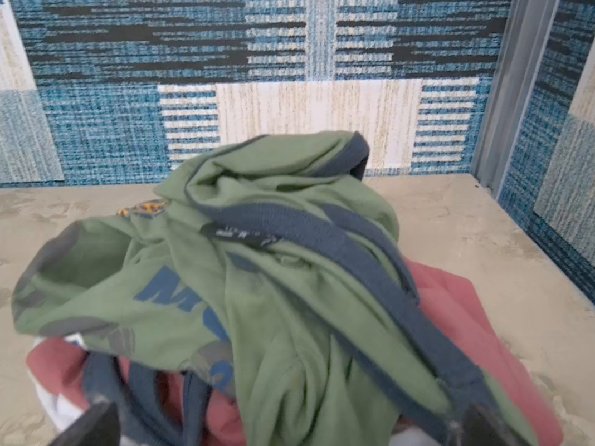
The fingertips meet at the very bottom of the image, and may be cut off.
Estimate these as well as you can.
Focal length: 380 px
The along-axis distance from the fingertips to the olive-green garment at (269,290) works out to 8.0 cm.
The side-to-side move that centers the gripper on the olive-green garment at (269,290) is 0.7 cm to the left.
